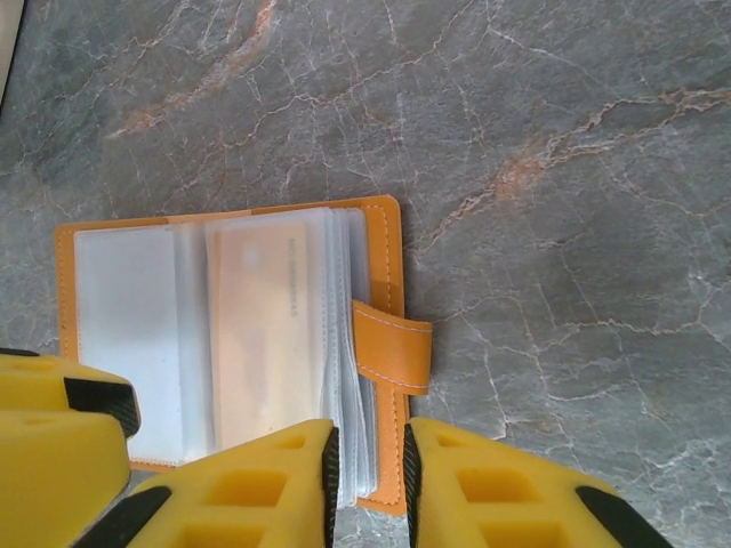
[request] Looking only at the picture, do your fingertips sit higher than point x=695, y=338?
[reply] No.
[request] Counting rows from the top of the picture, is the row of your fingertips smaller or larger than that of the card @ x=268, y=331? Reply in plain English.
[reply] The row number is larger for the fingertips.
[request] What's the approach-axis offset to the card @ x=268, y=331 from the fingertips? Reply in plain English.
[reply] Along the tool axis, the card @ x=268, y=331 sits beyond the tool tip by 6.0 cm.
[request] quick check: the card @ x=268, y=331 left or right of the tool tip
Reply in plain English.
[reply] With the gripper as reference, the card @ x=268, y=331 sits to the left.
